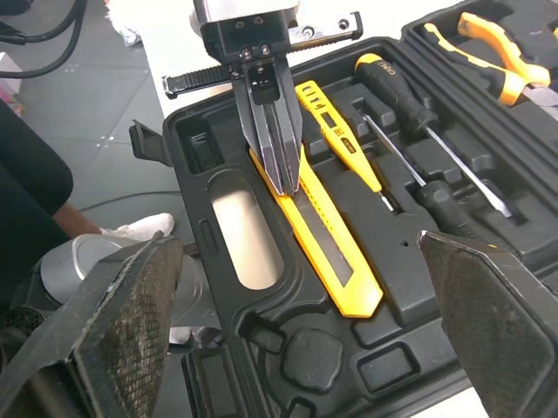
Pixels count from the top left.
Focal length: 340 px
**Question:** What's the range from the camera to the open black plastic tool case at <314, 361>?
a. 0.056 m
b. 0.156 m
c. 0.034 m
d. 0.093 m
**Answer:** b

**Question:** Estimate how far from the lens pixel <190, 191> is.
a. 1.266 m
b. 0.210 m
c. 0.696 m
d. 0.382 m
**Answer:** b

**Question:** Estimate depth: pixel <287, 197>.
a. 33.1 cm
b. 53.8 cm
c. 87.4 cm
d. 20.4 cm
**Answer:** d

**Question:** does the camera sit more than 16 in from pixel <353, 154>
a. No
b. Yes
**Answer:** a

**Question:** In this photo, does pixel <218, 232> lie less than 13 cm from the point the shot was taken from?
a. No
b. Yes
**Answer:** a

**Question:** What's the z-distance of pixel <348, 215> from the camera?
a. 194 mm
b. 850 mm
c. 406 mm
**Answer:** a

